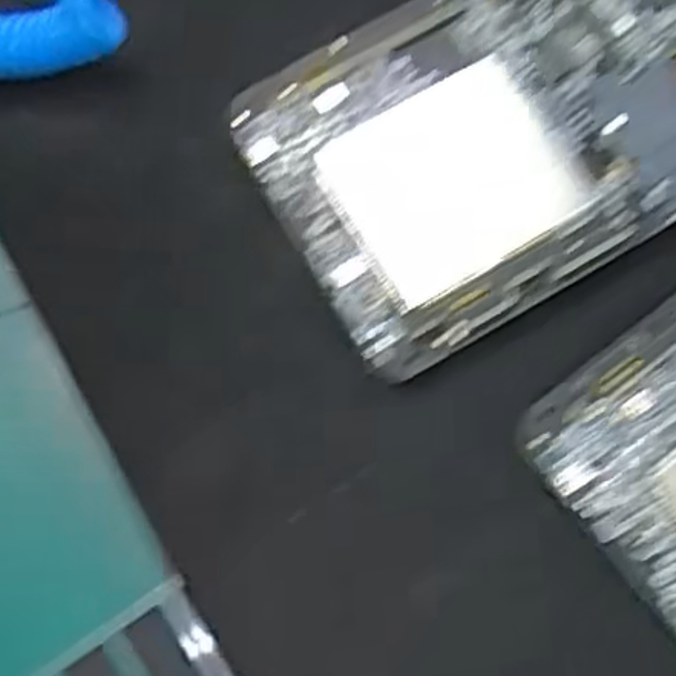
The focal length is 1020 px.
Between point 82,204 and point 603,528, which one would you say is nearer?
point 603,528

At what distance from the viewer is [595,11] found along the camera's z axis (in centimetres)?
20.3

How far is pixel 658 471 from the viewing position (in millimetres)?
170

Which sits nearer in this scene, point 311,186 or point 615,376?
point 615,376

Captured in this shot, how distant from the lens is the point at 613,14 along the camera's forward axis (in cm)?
20.3

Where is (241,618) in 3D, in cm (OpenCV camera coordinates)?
(-1.7, 5.0, 18.5)

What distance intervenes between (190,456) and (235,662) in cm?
3.8

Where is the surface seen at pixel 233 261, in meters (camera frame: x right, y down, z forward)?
(-0.020, -0.015, 0.206)

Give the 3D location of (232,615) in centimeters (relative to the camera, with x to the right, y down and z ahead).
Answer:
(-1.9, 5.0, 18.5)

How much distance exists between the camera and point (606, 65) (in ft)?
0.652

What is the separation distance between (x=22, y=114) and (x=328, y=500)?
11.2cm

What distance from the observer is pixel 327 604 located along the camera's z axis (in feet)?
0.596

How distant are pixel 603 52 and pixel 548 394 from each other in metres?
0.072

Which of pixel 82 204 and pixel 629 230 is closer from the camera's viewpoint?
pixel 629 230

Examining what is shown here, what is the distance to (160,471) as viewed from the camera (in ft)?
0.639

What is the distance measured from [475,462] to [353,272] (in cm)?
4.4

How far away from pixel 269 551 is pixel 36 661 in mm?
47

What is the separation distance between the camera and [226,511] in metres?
0.188

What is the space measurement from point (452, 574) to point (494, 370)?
0.124 ft

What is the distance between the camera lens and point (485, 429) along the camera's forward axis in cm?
18.1

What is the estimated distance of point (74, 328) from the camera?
21.1cm
